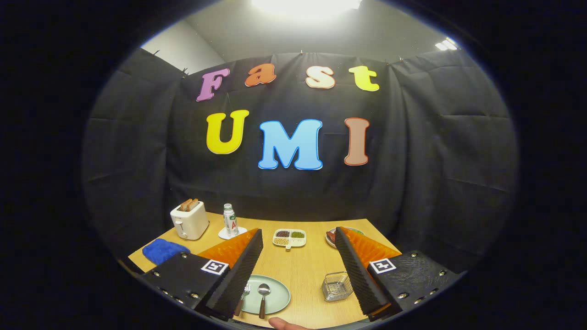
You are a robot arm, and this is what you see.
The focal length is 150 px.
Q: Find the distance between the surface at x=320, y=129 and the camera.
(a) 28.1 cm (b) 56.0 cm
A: b
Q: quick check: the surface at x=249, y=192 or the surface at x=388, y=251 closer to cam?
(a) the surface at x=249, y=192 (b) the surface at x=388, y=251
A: b
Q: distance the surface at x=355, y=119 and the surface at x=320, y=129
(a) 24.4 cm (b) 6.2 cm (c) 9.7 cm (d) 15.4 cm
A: d
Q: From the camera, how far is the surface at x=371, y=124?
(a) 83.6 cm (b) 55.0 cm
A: b
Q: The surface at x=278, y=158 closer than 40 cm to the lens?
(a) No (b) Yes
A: a
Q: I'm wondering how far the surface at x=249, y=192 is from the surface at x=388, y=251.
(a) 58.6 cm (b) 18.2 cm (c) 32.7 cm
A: a
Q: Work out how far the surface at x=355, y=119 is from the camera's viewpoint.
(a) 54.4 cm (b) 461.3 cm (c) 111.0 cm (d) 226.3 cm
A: a
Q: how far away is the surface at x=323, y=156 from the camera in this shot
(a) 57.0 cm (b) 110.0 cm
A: a
